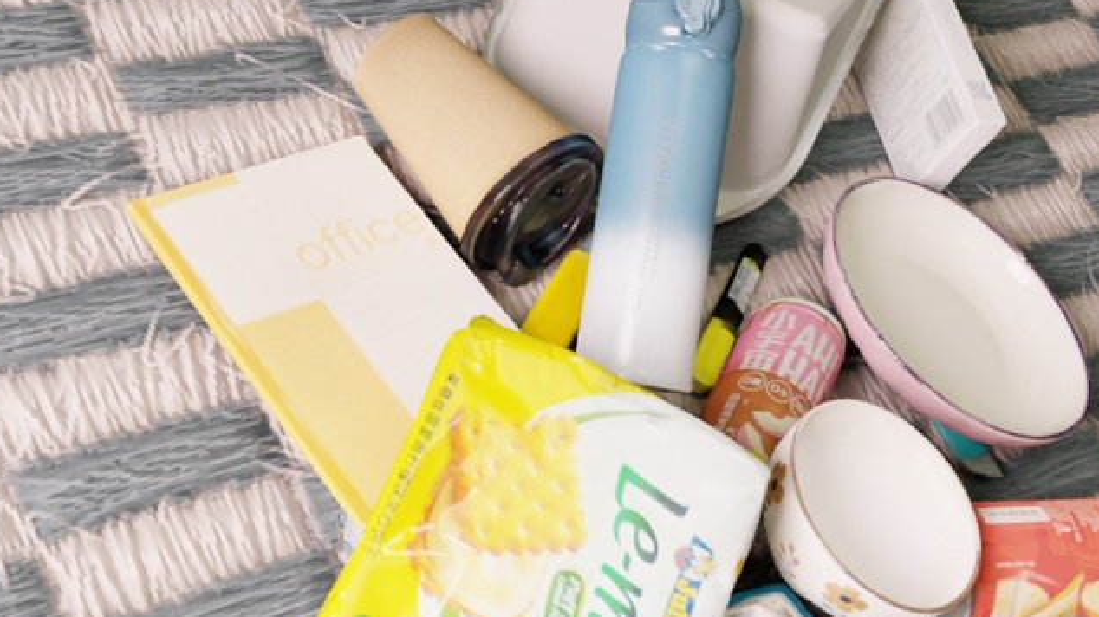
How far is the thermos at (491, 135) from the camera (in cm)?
85.5
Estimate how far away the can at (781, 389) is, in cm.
84.6
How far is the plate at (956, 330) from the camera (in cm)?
94.2
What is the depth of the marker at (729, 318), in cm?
90.9
